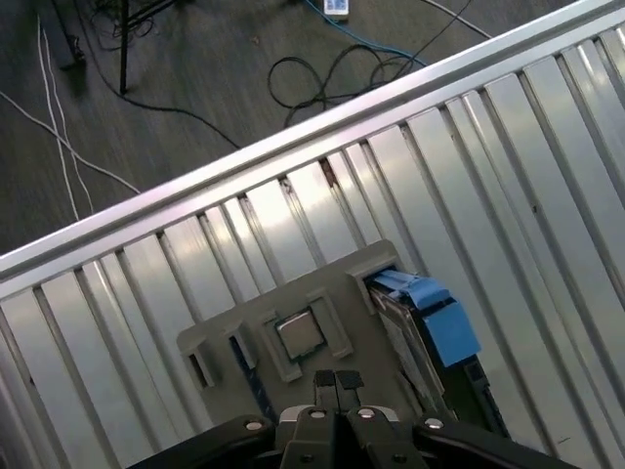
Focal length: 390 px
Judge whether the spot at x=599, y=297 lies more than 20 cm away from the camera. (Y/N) Y
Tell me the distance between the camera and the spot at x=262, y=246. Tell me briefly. Approximately 35.1 cm.
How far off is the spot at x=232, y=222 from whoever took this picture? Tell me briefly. Maybe 34.6 cm.
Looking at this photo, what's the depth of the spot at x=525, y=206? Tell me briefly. Roughly 35.2 cm.
